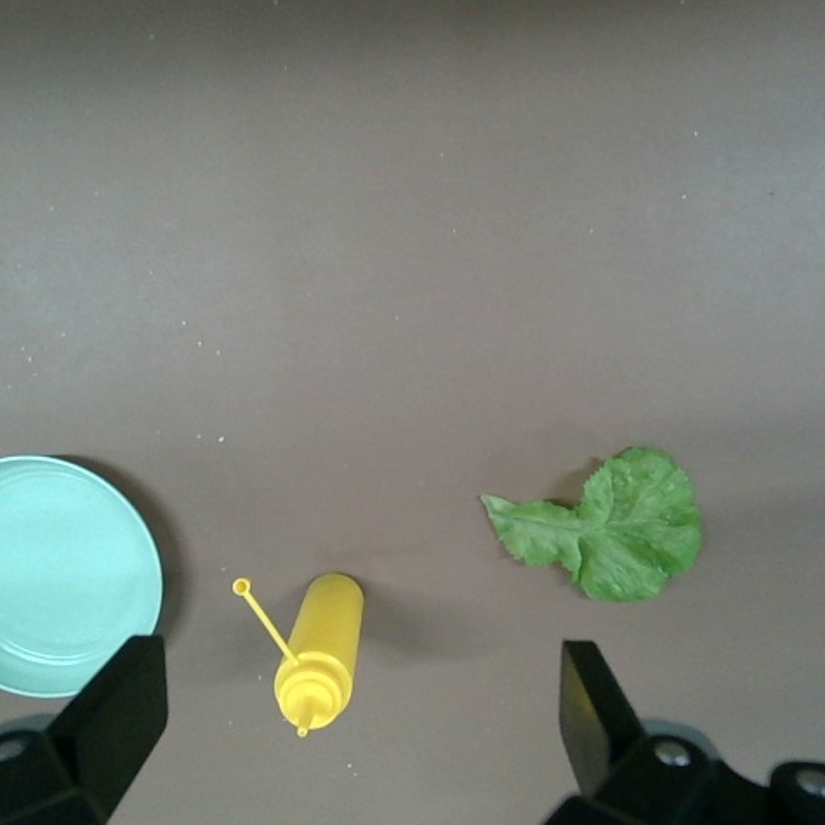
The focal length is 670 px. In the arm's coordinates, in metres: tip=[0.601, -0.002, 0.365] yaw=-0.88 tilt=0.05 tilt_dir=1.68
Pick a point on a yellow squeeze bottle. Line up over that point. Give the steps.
Yellow squeeze bottle: pixel (315, 673)
Where the gripper would land: (415, 445)
Offset right in the picture: about -0.057 m
Offset up in the picture: about -0.115 m
Picture right, in the arm's axes = (cos(yaw), sin(yaw)) = (cos(-0.88), sin(-0.88)) = (0.637, -0.771)
Picture up, in the arm's axes = (-sin(yaw), cos(yaw)) = (0.771, 0.637)
Move = offset right * picture right + offset up * picture up = -0.057 * (0.637, -0.771) + (-0.115) * (0.771, 0.637) = (-0.125, -0.029) m
Goal = tip + move = (0.601, -0.002) + (-0.125, -0.029) = (0.476, -0.031) m
Length of the move = sqrt((-0.125)^2 + (-0.029)^2) = 0.128 m
Already lined up (within 0.02 m)? 0.128 >= 0.02, so no
